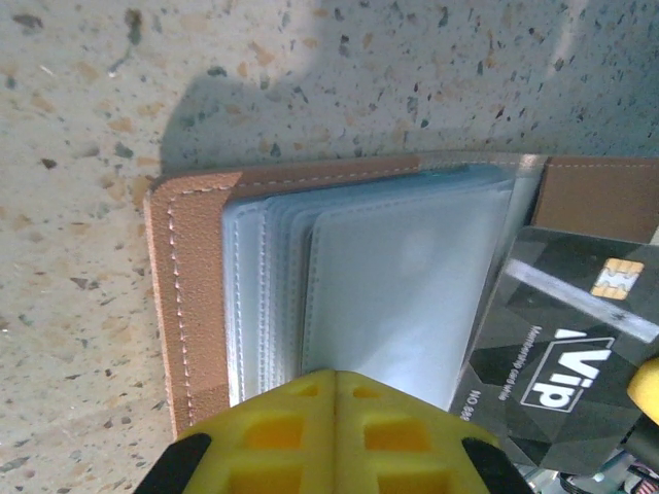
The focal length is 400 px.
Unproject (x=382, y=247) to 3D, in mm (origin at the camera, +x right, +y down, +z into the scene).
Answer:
(11, 0, 82)

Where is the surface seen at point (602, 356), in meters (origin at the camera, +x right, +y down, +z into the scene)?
(0.077, 0.031, 0.111)

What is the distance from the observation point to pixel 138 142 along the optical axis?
0.063 meters

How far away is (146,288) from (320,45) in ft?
0.178

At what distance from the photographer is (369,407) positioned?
0.073 meters

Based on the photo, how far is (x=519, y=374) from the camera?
0.385 ft

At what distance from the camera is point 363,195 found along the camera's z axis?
0.251 ft

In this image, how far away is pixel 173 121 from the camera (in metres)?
0.064

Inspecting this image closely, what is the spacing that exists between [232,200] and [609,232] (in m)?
0.124

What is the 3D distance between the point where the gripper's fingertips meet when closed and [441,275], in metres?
0.037

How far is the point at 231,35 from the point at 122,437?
8.4 centimetres

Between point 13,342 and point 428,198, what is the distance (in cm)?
8.0

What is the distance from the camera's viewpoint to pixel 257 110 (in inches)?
2.76

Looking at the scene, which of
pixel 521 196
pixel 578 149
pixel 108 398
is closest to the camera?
pixel 108 398

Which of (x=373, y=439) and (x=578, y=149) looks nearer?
(x=373, y=439)

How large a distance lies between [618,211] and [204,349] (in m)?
0.130

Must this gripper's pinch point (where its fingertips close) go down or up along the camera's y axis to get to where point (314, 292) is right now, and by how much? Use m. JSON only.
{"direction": "up", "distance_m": 0.025}

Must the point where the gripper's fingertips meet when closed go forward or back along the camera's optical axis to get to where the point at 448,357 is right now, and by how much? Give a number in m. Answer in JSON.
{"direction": "forward", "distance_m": 0.020}

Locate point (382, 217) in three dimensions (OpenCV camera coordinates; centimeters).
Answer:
(1.0, -0.6, 7.8)

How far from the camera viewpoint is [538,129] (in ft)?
0.375

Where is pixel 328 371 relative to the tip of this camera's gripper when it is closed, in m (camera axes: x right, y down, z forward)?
(-0.001, -0.007, -0.005)

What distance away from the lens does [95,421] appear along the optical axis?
8.1 cm

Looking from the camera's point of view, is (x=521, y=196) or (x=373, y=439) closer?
(x=373, y=439)

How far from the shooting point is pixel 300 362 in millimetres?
86

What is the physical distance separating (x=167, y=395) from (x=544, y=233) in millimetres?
98

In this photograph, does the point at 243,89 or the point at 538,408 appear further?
the point at 538,408

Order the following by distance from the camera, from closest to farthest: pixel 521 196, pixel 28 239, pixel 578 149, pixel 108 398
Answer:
1. pixel 28 239
2. pixel 108 398
3. pixel 521 196
4. pixel 578 149
